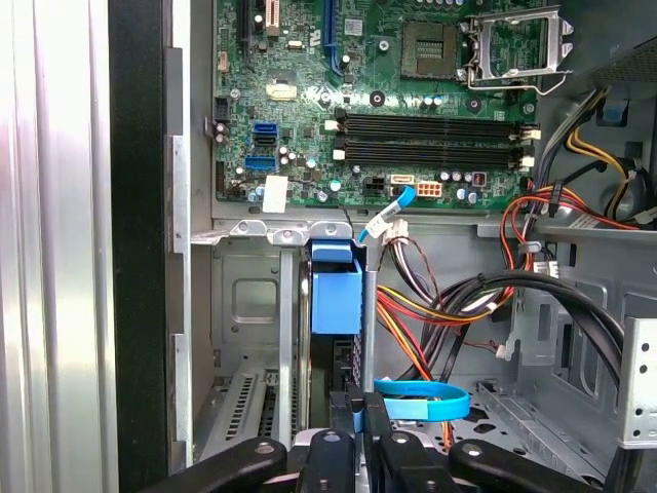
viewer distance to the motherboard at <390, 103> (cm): 30.4
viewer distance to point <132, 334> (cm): 15.1
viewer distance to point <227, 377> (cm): 31.1
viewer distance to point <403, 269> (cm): 30.0
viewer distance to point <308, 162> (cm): 30.0
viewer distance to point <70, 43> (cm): 30.1
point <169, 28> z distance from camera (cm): 14.6
